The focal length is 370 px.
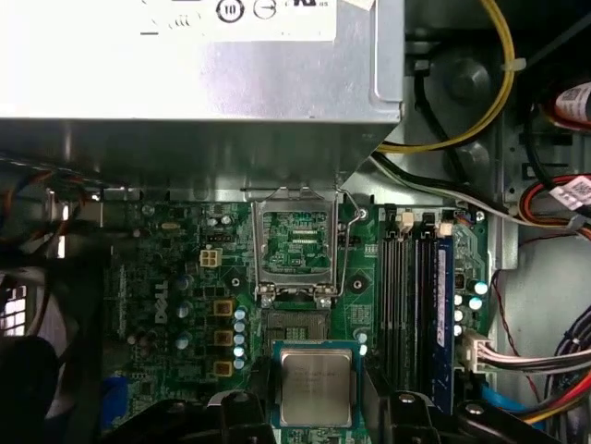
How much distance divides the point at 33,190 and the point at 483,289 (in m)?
0.25

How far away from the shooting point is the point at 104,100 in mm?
86

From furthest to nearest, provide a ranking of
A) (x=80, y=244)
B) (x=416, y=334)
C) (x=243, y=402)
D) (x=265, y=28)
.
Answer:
(x=416, y=334)
(x=80, y=244)
(x=243, y=402)
(x=265, y=28)

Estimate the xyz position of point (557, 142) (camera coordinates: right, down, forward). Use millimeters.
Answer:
(167, -53, 229)

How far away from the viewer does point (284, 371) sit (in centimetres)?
15.0

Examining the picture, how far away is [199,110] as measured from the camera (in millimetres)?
86

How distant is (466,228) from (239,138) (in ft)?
0.57

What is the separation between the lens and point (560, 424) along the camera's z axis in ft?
0.58

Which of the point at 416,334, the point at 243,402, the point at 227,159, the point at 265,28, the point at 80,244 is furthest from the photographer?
the point at 416,334

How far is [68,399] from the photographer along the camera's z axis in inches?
6.45

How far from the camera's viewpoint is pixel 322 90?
0.09m

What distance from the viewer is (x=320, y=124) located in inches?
3.45

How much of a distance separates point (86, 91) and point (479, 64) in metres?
0.24

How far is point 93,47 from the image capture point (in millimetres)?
86

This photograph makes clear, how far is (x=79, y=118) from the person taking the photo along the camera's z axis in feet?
0.28

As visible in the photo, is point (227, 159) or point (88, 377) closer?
point (227, 159)

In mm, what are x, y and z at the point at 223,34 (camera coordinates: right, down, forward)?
(-17, -45, 86)

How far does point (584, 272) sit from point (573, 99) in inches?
5.07

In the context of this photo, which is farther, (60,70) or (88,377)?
(88,377)

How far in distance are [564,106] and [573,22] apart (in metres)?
0.07

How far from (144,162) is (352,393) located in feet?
0.41

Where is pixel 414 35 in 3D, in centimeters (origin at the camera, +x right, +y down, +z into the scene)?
(7.6, -12.2, 23.1)

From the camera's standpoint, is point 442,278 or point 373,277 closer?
point 442,278
